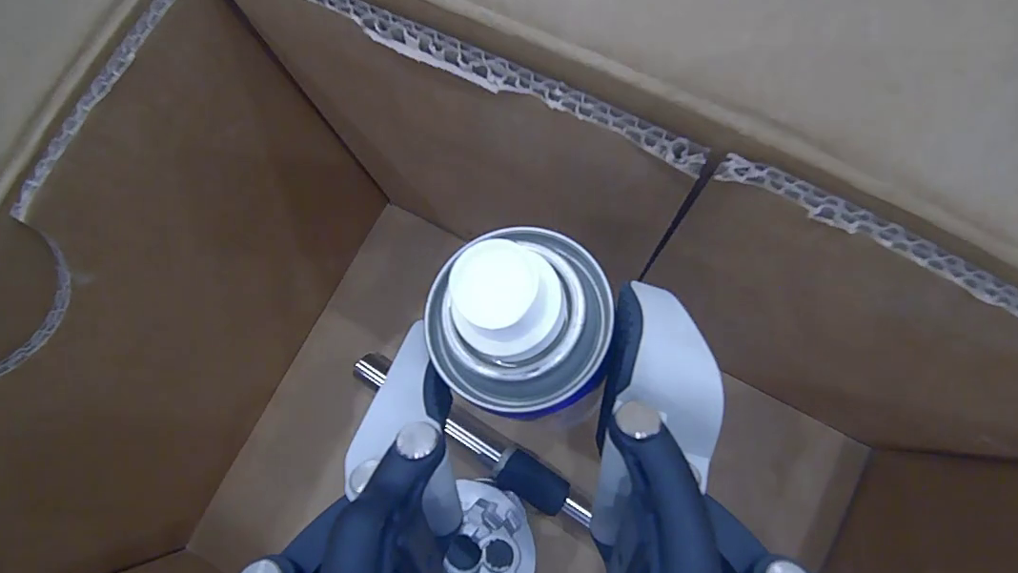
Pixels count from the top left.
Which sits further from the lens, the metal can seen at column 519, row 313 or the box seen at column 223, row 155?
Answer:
the box
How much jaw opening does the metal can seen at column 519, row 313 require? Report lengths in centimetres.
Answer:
4.3 centimetres
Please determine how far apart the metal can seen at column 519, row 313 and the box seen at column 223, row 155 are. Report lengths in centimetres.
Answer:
13.7 centimetres
